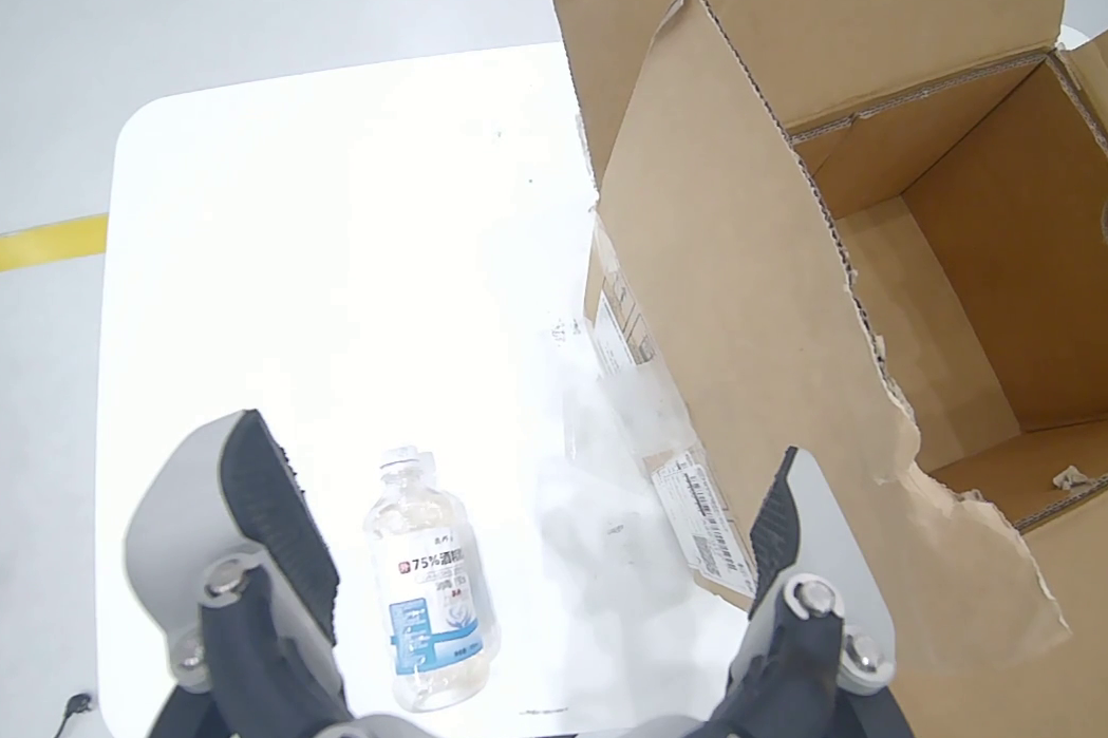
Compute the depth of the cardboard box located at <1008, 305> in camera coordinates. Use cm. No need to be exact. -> 37 cm
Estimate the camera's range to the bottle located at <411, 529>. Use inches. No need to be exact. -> 14 in
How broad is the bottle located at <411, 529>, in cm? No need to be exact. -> 6 cm
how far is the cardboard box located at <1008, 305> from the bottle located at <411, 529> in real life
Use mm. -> 483 mm
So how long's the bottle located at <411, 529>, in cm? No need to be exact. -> 18 cm
